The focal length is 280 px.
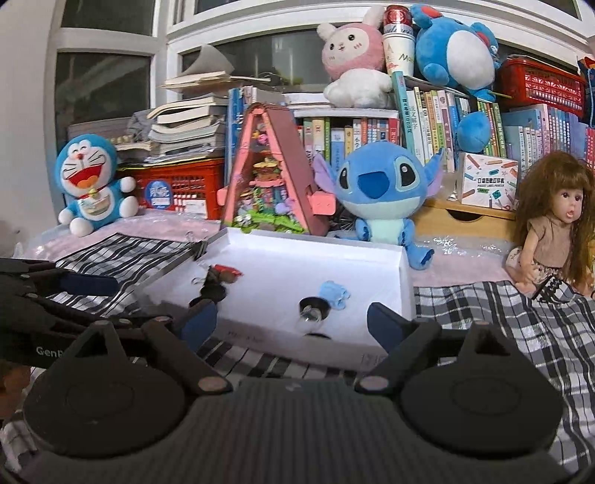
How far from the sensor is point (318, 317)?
11.17 inches

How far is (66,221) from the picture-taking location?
1.667ft

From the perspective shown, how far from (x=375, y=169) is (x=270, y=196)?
0.179 meters

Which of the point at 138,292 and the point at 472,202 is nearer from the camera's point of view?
the point at 138,292

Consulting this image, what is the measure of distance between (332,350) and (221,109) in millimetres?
513

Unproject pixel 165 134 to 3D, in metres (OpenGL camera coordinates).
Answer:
(-0.295, 0.235, -0.553)

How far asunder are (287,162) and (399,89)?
0.269 metres

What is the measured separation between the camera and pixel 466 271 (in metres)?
0.369

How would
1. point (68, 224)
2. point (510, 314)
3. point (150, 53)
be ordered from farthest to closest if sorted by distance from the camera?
point (150, 53) → point (68, 224) → point (510, 314)

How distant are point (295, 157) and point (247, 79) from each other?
272 millimetres

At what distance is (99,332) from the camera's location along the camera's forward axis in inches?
2.71

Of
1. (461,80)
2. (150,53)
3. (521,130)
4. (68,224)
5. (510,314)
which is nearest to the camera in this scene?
(510,314)

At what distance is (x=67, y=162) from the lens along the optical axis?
18.09 inches

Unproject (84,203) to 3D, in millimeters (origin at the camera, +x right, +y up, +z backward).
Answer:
(-505, 80, -522)

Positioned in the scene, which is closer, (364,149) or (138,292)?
(138,292)

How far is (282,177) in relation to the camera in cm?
44.5

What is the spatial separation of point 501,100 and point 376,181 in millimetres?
410

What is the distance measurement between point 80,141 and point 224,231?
434mm

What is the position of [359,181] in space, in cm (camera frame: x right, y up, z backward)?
(9.3, 7.9, -38.5)

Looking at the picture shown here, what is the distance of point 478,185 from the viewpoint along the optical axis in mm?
419

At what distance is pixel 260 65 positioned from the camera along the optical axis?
75.4 cm

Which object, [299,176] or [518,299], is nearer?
[518,299]

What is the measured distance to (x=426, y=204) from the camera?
18.07 inches
